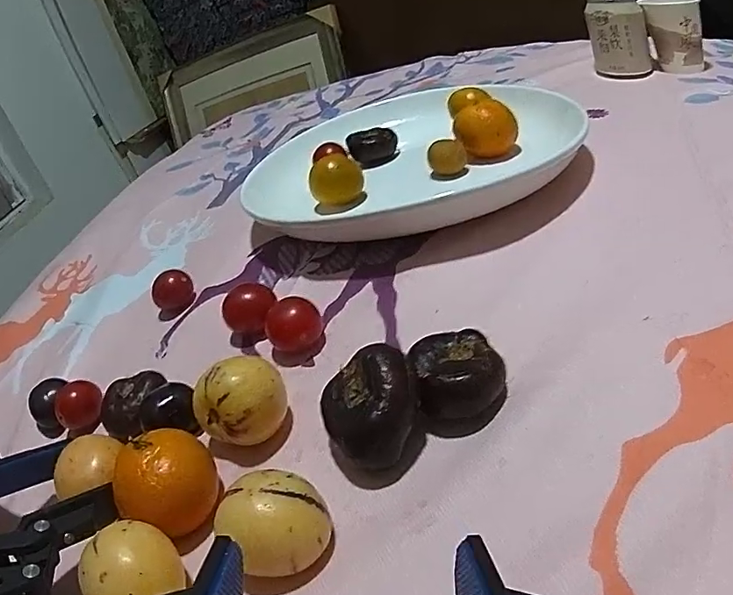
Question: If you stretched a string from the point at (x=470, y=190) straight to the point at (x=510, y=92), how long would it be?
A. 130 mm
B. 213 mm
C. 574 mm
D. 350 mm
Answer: B. 213 mm

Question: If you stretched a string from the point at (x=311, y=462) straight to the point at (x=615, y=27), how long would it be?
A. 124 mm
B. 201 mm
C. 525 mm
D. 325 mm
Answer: C. 525 mm

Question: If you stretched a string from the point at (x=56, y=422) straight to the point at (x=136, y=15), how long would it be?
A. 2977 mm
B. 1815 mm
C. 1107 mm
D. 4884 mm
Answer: B. 1815 mm

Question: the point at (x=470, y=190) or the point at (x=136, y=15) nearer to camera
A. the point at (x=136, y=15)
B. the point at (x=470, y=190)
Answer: B. the point at (x=470, y=190)

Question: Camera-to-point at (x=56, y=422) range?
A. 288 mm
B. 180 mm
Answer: A. 288 mm

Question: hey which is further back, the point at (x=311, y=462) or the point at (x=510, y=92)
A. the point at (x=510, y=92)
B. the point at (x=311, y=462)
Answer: A. the point at (x=510, y=92)

